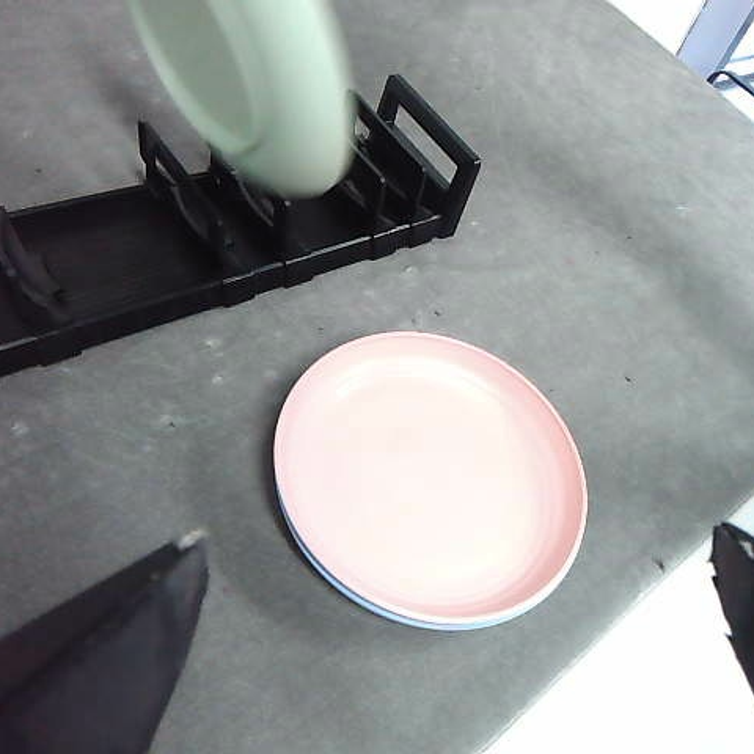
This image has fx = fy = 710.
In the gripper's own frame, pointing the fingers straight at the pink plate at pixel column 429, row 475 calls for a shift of 2 cm left and 15 cm down.
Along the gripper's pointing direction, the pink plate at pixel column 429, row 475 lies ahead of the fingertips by 31 cm.
